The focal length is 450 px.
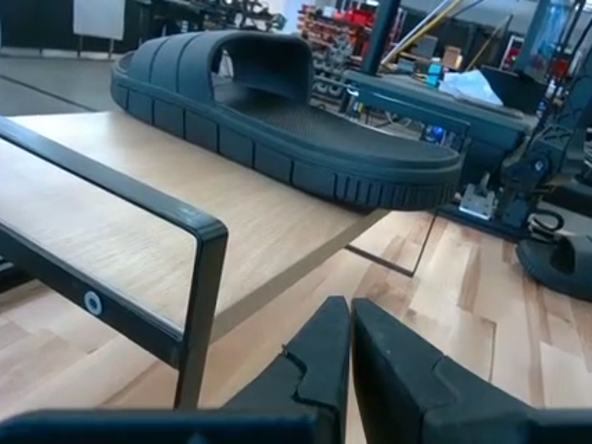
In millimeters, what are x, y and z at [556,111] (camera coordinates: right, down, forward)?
(368, -156, 624)

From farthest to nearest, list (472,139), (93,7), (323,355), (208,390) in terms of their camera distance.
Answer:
(93,7)
(472,139)
(208,390)
(323,355)

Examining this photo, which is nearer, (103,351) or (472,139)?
(103,351)

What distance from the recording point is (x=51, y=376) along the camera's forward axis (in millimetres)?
272

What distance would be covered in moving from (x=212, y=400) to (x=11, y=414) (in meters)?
0.109

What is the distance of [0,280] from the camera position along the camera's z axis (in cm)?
33.3

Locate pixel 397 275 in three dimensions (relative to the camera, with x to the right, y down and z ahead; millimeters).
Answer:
(108, 57, 474)

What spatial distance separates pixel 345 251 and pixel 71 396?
310mm

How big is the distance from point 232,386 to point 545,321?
0.333 metres

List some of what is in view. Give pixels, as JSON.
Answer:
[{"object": "top board", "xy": [264, 212]}]

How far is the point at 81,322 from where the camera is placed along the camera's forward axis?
0.318 metres

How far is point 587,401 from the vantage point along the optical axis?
34.4cm

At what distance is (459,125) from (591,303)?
47.2cm

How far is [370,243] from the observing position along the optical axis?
532mm

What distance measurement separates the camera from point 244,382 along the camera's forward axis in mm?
298

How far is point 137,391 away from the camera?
10.78 inches

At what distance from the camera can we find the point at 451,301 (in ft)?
1.465

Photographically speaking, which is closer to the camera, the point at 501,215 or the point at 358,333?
the point at 358,333
